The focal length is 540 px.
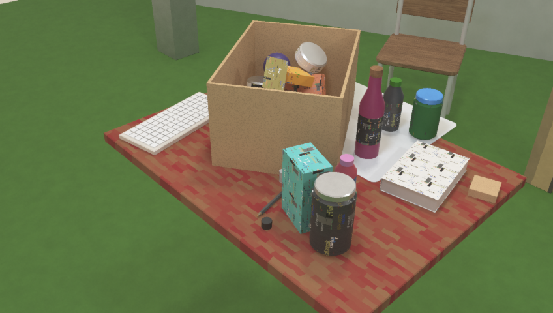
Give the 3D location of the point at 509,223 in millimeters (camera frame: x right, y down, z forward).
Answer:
(1089, 312, 2527)

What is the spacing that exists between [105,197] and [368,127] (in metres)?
1.75

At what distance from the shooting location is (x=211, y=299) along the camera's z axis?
2.13 metres

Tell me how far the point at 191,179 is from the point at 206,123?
250 mm

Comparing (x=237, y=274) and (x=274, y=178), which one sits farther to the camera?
(x=237, y=274)

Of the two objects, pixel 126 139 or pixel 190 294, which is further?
pixel 190 294

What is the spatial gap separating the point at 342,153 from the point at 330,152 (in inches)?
5.93

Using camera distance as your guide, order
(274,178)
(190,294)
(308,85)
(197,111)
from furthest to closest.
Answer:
(190,294)
(197,111)
(308,85)
(274,178)

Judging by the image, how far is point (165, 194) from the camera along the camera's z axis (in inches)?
105.49

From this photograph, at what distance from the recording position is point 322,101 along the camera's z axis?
1.15 m

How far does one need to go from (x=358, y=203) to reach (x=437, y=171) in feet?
0.67

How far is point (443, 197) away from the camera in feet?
3.90

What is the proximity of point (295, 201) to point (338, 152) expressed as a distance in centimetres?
19.4

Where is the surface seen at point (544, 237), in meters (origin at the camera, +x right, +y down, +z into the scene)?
(1.211, 0.367, 2.448)

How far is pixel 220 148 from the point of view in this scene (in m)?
1.27

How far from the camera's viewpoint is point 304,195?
3.463 ft

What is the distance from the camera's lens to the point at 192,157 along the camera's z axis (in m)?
1.34

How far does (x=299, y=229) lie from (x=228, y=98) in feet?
1.07

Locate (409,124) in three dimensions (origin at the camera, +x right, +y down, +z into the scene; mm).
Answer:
(363, -88, 1478)

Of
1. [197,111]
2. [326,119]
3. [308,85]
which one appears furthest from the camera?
[197,111]

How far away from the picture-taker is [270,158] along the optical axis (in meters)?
1.26

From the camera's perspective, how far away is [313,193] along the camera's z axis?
1.01m
